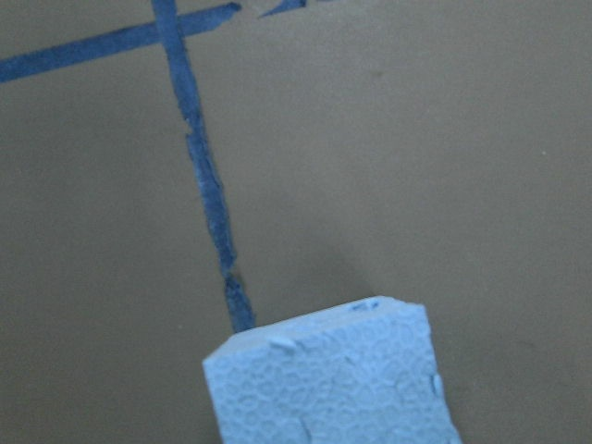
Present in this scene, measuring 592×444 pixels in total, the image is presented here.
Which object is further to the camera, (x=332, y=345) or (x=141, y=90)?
(x=141, y=90)

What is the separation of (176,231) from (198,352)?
0.049m

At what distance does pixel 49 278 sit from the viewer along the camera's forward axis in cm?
17.1

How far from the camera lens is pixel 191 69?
182mm

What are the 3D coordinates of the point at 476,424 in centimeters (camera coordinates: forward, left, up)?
(16.7, -7.0, -8.0)

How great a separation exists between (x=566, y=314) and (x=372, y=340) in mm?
108

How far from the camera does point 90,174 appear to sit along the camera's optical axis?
176mm

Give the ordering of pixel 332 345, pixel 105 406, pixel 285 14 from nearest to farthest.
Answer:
pixel 332 345, pixel 105 406, pixel 285 14

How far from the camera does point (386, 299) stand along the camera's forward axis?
0.160 metres

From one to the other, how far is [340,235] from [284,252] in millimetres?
24

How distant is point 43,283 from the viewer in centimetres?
17.0

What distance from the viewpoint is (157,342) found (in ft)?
0.553

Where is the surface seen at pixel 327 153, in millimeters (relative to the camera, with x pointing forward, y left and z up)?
(179, -13, 28)

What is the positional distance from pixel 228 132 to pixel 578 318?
0.162 meters

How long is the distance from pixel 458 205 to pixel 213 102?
0.365ft

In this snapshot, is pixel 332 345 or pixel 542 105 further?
pixel 542 105

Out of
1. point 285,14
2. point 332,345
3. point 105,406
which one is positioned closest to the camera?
point 332,345

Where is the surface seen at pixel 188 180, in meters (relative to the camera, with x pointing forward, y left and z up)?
(0.176, 0.045, 0.016)

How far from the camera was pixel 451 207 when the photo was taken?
0.582ft

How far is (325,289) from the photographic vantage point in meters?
0.172

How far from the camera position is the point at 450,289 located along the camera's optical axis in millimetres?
173

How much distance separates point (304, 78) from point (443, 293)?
10.7 centimetres

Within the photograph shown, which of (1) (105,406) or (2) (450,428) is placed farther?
(1) (105,406)
